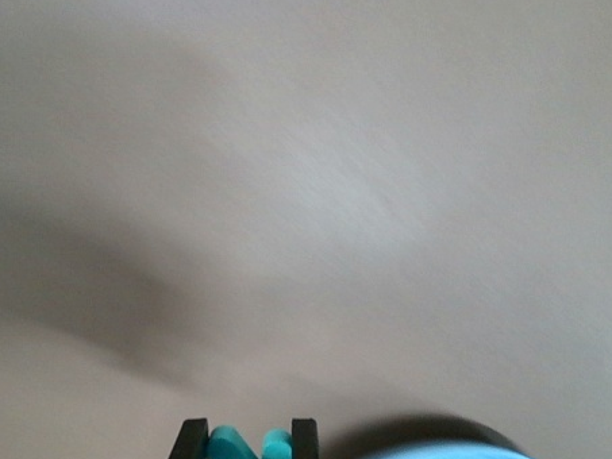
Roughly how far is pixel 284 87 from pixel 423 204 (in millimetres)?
83

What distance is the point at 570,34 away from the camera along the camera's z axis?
0.25m

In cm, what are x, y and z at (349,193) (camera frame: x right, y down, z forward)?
(1.9, -1.6, 23.5)

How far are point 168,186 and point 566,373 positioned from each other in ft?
0.76

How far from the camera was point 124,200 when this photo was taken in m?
0.21

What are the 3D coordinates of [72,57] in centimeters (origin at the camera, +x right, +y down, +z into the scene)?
(-9.0, -6.6, 19.9)

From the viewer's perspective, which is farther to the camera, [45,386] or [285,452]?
[45,386]

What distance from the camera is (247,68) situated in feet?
0.70

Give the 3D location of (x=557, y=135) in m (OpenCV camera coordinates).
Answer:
(0.119, -0.044, 0.254)

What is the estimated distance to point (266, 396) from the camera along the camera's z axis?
0.25m

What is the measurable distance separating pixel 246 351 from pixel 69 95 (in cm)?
13.2

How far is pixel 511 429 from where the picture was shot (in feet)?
0.93

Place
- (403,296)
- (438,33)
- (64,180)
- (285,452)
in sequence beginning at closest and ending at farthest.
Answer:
(285,452) → (64,180) → (438,33) → (403,296)

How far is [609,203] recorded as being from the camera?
26.9 centimetres

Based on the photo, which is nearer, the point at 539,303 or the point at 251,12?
the point at 251,12

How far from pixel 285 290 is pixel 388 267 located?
0.163 ft

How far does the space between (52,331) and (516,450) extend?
24.9 cm

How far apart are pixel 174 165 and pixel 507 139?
0.498ft

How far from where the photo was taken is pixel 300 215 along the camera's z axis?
0.23m

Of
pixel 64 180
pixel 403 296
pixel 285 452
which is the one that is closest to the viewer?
pixel 285 452

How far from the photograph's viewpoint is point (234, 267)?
229mm

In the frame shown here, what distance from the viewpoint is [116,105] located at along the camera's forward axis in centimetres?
20.6
